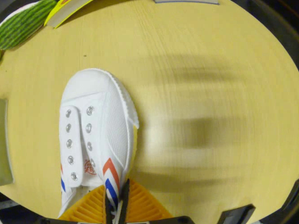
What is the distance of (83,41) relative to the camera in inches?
9.13

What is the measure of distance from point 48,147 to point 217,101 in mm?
285

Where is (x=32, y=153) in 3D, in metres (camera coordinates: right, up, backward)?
(-0.229, -0.092, -0.205)

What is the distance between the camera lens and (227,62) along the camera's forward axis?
185mm

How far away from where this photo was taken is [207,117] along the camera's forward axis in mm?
176

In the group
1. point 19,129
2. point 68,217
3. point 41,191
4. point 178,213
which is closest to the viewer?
point 68,217

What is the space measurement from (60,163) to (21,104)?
0.638 ft

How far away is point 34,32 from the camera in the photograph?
28.5 centimetres

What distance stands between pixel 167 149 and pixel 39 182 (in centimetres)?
26.5

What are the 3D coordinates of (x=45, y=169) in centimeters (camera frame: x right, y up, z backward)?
(-18.8, -12.4, -19.4)

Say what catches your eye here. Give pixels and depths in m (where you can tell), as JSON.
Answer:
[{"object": "white shoe", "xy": [96, 128]}, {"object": "wooden counter", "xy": [206, 75], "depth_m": 0.187}, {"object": "green plush toy", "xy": [18, 26]}]

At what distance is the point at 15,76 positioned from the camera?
26.2cm

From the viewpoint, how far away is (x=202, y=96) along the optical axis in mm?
181

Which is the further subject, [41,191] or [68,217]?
[41,191]

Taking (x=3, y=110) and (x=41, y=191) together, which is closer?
(x=41, y=191)

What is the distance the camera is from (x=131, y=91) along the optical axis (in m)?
0.198

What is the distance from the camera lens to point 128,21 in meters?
0.223

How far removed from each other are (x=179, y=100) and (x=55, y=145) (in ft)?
0.699
